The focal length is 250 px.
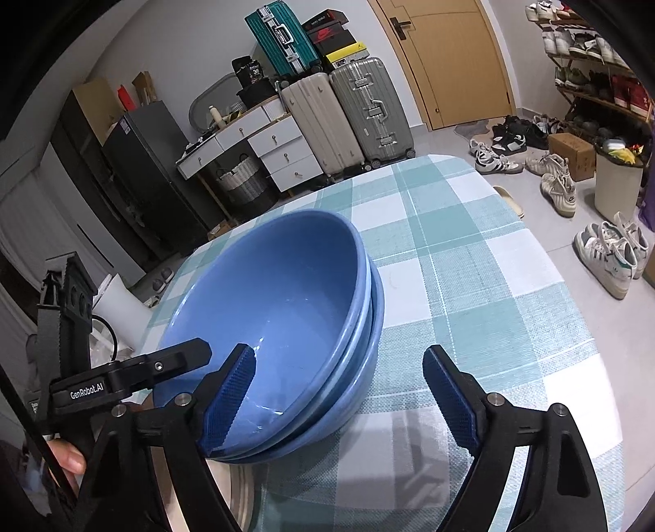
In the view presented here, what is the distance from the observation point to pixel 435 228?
0.30 meters

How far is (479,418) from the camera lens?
0.06 m

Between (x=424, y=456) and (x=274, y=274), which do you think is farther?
(x=274, y=274)

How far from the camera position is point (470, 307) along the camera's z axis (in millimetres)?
207

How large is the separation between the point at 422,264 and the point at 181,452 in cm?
26.7

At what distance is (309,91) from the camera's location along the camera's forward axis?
131.9cm

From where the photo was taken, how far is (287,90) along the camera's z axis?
4.281 feet

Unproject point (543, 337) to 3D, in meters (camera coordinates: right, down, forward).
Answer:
(0.170, 0.046, 0.153)

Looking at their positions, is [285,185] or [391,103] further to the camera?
[285,185]

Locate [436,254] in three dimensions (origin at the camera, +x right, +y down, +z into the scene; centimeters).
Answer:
(11.0, -3.1, 26.8)

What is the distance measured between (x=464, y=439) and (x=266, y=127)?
1.96 metres

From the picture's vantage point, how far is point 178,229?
6.844ft

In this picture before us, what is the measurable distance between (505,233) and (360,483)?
11.46 inches

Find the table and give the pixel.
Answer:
[491,287]

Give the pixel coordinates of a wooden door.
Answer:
(450,57)

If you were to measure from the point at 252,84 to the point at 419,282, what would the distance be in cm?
189.4

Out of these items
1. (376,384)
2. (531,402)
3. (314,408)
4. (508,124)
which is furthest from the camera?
(508,124)

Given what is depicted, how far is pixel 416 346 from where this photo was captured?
207 mm

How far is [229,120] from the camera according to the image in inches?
59.52
